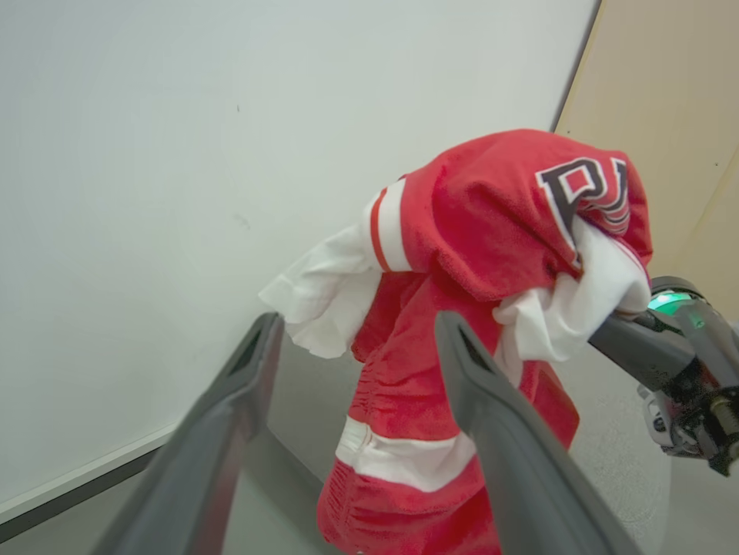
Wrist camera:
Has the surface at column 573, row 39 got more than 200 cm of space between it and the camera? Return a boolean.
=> False
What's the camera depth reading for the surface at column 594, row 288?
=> Around 14.2 cm.
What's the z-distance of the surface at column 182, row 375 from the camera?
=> 59.6 cm or so.
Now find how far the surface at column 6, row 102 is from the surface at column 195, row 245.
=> The distance is about 25.7 cm.
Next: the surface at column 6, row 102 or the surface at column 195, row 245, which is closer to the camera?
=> The surface at column 6, row 102 is the nearer one.
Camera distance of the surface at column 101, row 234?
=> About 43.0 cm from the camera.
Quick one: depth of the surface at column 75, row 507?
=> 51.4 cm or so.
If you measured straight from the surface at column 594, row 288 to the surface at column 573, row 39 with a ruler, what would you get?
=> I'd say 131.0 cm.
